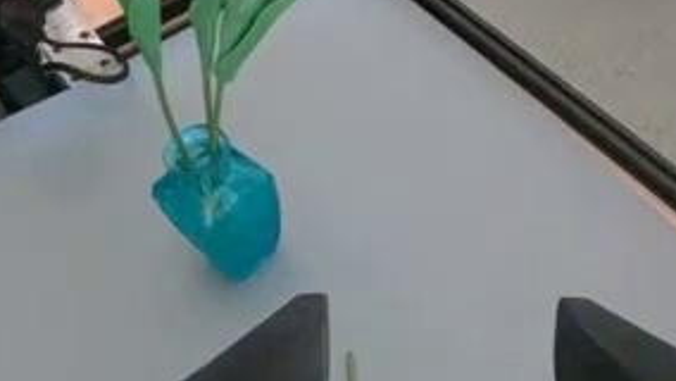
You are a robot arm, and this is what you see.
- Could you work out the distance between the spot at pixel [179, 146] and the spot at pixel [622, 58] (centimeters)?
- around 155.1 cm
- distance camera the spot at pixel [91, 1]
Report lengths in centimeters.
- around 84.7 cm
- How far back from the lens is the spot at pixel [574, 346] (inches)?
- around 3.8 in
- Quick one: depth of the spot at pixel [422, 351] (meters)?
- around 0.546 m
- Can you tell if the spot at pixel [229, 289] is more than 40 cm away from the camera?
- yes
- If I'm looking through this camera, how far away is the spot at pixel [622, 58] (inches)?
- around 71.7 in
